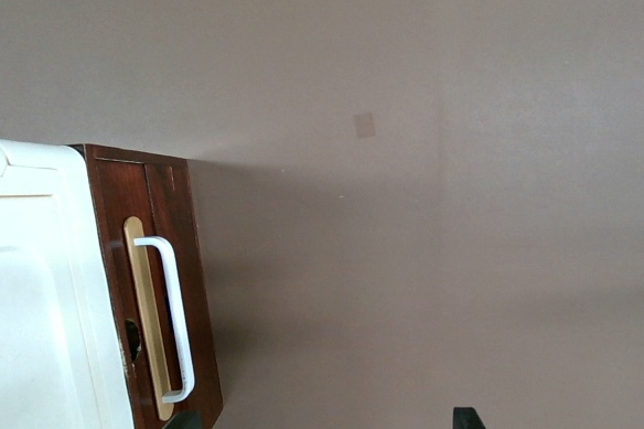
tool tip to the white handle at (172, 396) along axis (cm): 26
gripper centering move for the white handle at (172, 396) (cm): left: 17 / down: 13
